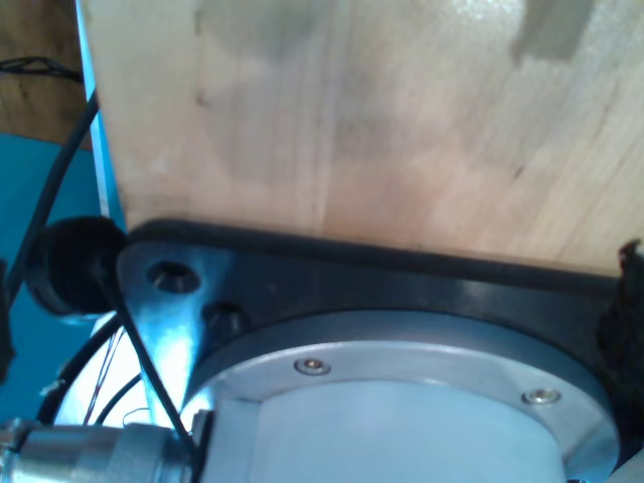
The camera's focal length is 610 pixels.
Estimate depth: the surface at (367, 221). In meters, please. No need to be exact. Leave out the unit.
0.13
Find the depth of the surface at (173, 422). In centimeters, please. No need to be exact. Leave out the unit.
15
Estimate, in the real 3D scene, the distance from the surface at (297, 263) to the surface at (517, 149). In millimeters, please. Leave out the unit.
50
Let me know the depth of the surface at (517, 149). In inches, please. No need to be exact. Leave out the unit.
4
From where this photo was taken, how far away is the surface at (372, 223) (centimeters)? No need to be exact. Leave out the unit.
13
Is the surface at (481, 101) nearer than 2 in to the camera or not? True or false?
false
